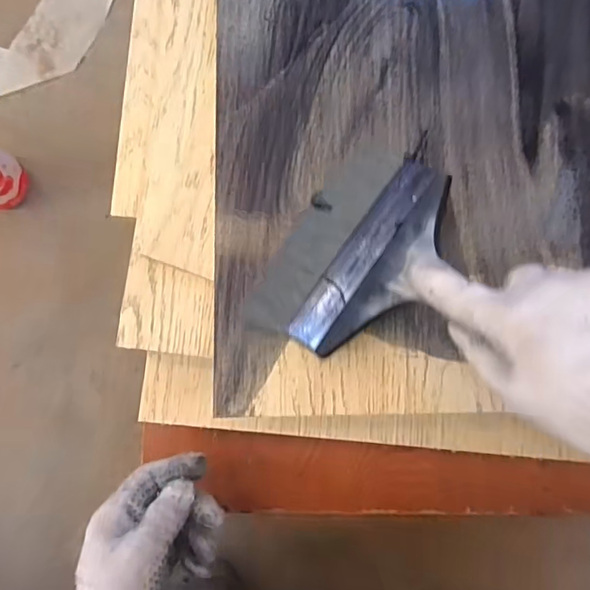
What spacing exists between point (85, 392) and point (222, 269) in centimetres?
29.8

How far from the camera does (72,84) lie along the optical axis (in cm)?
62.3

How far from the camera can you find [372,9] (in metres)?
0.429

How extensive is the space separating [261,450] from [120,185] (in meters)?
0.273

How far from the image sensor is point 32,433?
0.569m

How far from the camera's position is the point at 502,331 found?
28.2cm

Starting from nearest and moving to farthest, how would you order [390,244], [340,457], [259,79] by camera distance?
[390,244], [259,79], [340,457]

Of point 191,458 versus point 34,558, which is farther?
point 34,558

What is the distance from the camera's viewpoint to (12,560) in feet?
1.777

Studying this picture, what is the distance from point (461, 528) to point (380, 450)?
195 millimetres

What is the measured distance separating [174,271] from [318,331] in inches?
4.96

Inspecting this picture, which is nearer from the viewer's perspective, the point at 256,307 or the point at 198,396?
the point at 256,307

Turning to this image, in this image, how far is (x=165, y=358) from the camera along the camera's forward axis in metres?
0.431

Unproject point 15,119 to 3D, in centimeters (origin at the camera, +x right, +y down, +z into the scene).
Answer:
(-34.2, -21.4, 61.9)

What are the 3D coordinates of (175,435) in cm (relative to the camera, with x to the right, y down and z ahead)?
(-11.4, 13.4, 48.5)

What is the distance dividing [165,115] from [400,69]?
0.197 metres

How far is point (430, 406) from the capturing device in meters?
0.393

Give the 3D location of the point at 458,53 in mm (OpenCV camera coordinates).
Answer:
(136, -201, 432)

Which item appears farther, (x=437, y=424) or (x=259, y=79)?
(x=437, y=424)

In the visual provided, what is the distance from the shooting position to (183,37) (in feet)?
1.385

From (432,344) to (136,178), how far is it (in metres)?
0.269

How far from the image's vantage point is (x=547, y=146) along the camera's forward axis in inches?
16.98

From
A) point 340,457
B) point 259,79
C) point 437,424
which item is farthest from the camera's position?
point 340,457
